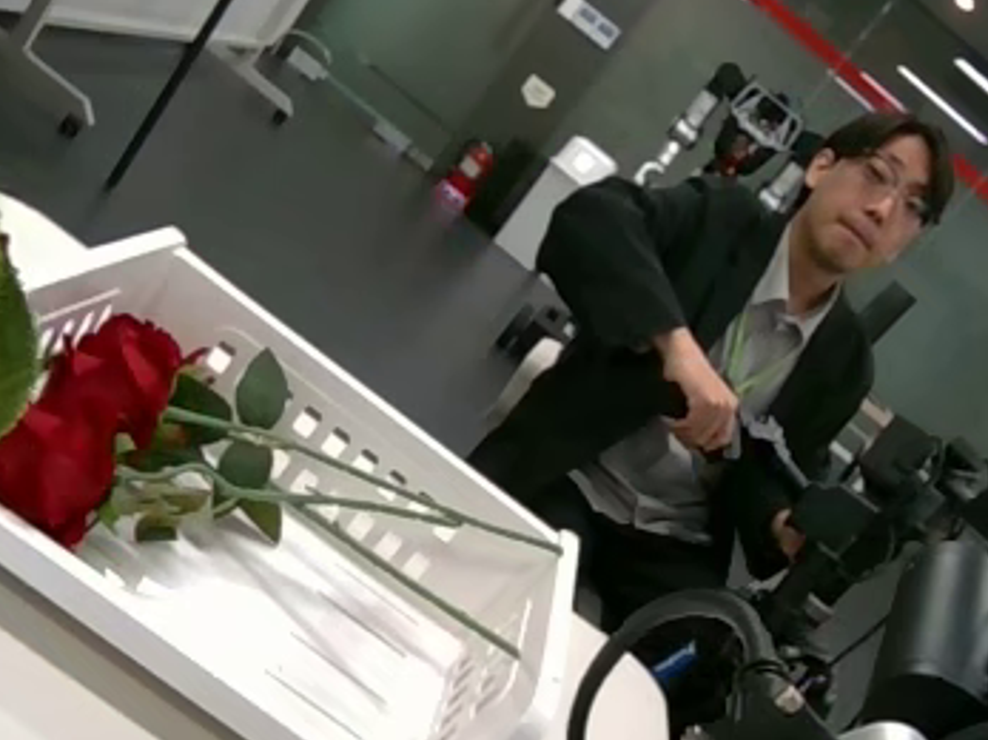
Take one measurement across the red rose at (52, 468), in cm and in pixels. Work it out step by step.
True size ≈ 5.9 cm
Edge pixels: (20, 516), (86, 420)
Apparent size = sqrt((86 - 20)^2 + (516 - 420)^2) = 116 px
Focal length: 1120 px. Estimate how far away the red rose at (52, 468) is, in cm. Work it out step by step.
Distance from the camera = focal length * true size / apparent size = 1120 * 5.9 / 116 = 57.0 cm
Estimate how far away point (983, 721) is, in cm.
28.6
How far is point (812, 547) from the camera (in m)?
1.096
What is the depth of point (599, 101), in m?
5.539
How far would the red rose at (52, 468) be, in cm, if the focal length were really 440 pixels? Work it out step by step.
Distance from the camera = focal length * true size / apparent size = 440 * 5.9 / 116 = 22.4 cm
